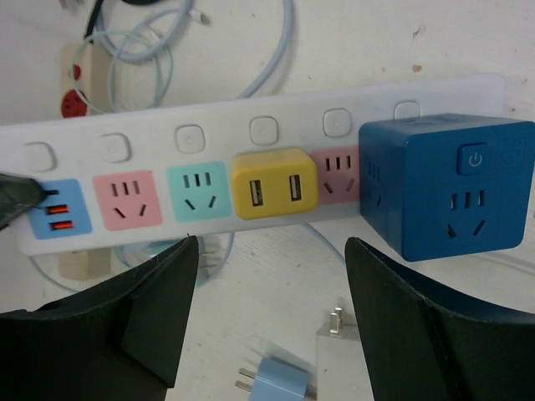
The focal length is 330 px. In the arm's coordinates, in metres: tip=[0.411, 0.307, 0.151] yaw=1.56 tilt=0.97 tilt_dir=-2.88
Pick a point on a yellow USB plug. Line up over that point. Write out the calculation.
Yellow USB plug: pixel (273, 183)
Where the gripper would land: (332, 233)
Offset right in the image ≈ -0.001 m
Offset up in the image ≈ 0.029 m
Image right, in the arm's axes = (cos(yaw), sin(yaw)) = (cos(1.56), sin(1.56)) = (0.011, 1.000)
Image up, in the arm's axes = (-sin(yaw), cos(yaw)) = (-1.000, 0.011)
Move = offset right × image right + offset up × image up = -0.001 × (0.011, 1.000) + 0.029 × (-1.000, 0.011) = (-0.029, -0.001) m
Target = tip + move = (0.411, 0.307) + (-0.029, -0.001) = (0.382, 0.306) m
Distance to move = √((-0.029)² + (-0.001)²) = 0.029 m
Lined up before the move (within 0.02 m)? 0.029 ≥ 0.02, so no
